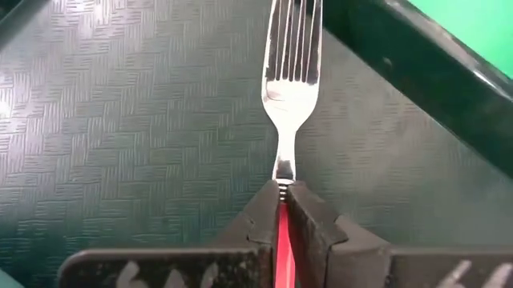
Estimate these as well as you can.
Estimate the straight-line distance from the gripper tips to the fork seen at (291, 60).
That's about 0.062 m.
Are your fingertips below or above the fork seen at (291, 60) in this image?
The fingertips appear below the fork seen at (291, 60) in the image.
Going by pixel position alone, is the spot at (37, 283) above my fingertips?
No.
